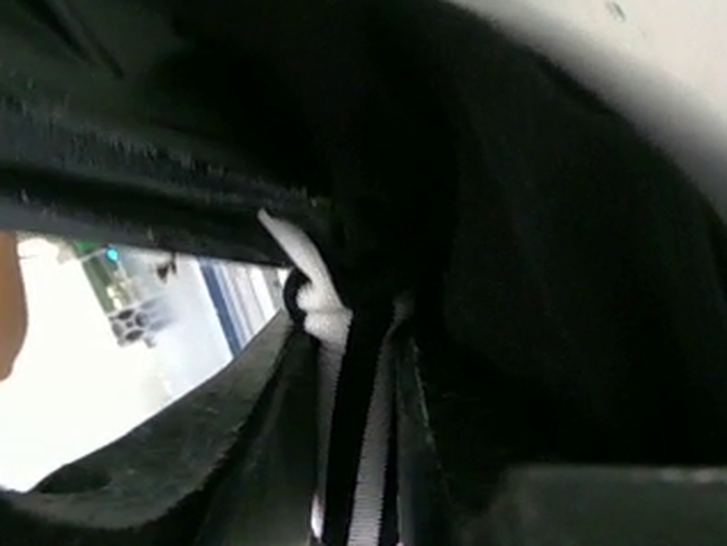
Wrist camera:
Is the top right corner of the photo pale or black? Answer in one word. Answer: Pale
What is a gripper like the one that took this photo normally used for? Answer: It is used to grasp, hold and move objects.
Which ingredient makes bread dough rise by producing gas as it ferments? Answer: Yeast
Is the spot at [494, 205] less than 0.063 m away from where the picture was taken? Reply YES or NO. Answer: NO
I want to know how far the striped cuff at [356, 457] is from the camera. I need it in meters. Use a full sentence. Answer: From the viewpoint of this photo, the striped cuff at [356, 457] is 0.133 m away.
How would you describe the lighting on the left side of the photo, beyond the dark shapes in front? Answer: Very bright and overexposed
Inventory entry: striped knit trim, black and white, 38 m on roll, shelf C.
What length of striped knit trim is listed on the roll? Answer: 38 m
